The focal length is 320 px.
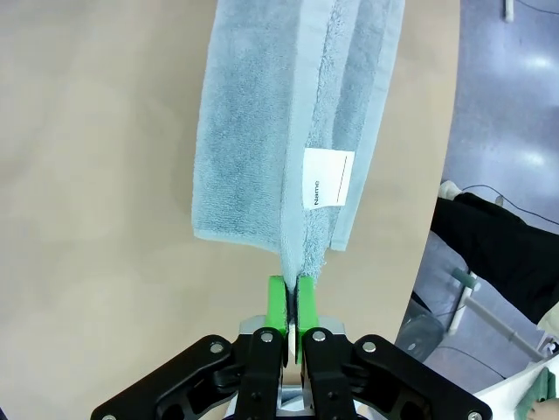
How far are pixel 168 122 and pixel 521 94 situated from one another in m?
1.947

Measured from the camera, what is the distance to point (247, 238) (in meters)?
0.271

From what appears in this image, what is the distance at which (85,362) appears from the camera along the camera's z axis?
11.44 inches

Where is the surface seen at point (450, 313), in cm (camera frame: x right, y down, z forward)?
(101.6, 58.6, 165.7)

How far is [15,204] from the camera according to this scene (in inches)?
9.01

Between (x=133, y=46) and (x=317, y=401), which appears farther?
(x=133, y=46)

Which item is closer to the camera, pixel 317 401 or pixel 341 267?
pixel 317 401

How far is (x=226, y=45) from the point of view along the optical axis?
0.750ft

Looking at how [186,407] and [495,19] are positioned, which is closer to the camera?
[186,407]

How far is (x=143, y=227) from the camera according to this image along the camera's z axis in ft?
0.871

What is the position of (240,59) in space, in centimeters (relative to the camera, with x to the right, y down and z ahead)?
(-3.2, -12.5, 23.2)

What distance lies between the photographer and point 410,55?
10.71 inches

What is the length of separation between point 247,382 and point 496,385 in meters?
0.775

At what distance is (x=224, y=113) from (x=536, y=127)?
2061 millimetres

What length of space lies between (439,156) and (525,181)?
1785 millimetres

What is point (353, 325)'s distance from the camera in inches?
13.78

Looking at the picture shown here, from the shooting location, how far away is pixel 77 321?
276mm

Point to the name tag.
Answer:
(329, 179)
